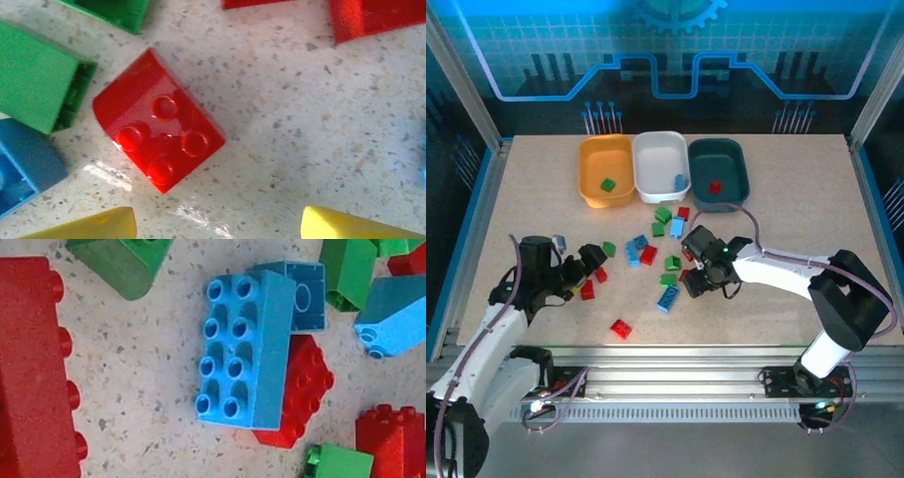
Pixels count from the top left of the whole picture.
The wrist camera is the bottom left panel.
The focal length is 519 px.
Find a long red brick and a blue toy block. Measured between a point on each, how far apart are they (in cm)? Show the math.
Long red brick: at (8, 375), depth ≈ 13.3 cm
Blue toy block: at (243, 348), depth ≈ 21.0 cm
Difference in the image plane ≈ 6.8 cm
Depth difference = 21.0 − 13.3 = 7.7 cm
Distance = √(difference in the image plane² + depth difference²) = √(6.8² + 7.7²) = 10.3 cm
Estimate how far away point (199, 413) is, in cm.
21.9
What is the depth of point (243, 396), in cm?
20.9
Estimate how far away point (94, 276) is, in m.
0.184
